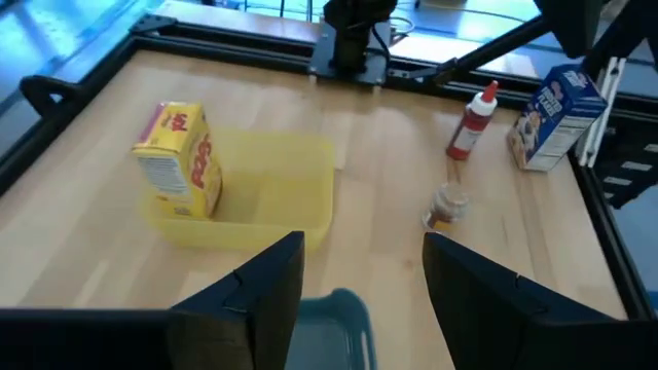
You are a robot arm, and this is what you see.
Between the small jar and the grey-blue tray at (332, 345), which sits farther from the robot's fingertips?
small jar
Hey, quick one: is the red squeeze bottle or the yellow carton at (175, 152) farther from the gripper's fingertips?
red squeeze bottle
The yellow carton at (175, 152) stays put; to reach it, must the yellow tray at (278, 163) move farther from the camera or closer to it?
closer
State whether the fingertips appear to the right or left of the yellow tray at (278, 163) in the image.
right
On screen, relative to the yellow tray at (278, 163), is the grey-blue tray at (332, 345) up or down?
down
